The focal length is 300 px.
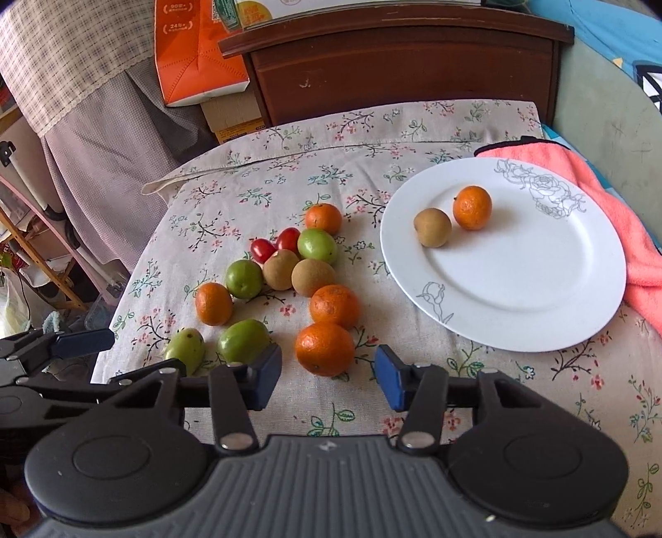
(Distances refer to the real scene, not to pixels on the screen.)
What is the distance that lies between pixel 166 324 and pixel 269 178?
20.9 centimetres

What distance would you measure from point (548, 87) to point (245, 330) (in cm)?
51.7

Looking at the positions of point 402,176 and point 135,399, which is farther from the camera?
point 402,176

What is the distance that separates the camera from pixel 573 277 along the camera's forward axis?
169 mm

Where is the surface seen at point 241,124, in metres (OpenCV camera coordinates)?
(-0.165, -0.299, 0.531)

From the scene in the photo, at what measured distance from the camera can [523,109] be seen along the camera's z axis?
0.32m

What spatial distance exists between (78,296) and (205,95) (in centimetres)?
71.6

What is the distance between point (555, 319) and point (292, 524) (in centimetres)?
18.8

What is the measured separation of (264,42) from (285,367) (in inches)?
14.55

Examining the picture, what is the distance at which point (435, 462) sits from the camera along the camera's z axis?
1.96 inches

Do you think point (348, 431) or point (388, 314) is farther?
point (388, 314)

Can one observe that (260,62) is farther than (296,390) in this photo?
Yes

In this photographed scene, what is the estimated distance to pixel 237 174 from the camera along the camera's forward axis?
0.37 meters

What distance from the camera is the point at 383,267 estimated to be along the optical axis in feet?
0.74

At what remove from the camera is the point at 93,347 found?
18.1 cm

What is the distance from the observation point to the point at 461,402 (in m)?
0.08

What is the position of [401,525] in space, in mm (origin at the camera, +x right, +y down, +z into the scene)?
(12, 38, 35)

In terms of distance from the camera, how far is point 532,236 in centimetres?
20.3

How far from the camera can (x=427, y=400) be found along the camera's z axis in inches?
2.86

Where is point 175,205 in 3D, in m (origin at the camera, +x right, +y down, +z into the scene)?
(-0.198, -0.095, 0.361)

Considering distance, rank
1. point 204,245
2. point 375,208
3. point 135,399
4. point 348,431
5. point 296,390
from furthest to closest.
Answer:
point 204,245 > point 375,208 > point 296,390 > point 348,431 > point 135,399

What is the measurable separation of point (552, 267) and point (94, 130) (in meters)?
0.68

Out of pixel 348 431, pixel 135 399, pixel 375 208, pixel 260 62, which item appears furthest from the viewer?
pixel 260 62
